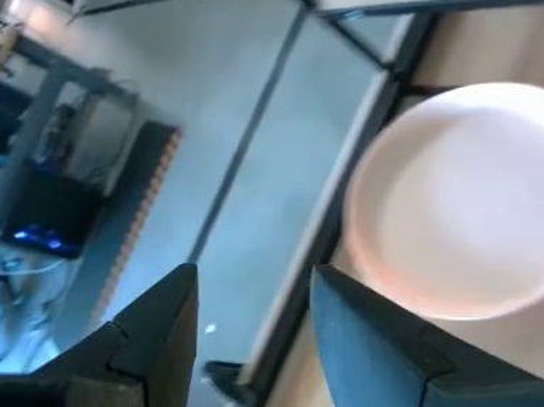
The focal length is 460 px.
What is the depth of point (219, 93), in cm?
237.0
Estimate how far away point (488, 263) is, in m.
0.331
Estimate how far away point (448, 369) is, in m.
0.060
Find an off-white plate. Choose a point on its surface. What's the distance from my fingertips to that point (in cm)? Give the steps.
Where the fingertips would meet: at (261, 286), depth ≈ 11.0 cm
Off-white plate: at (485, 188), depth ≈ 35.0 cm
Ahead = object depth - fingertip depth = 35.0 - 11.0 = 24.0 cm
Right of the fingertips ≈ 19.5 cm
Down from the fingertips ≈ -3.3 cm
Total distance = sqrt(ahead^2 + right^2 + down^2) = sqrt(24.0^2 + 19.5^2 + (-3.3)^2) = 31.1 cm
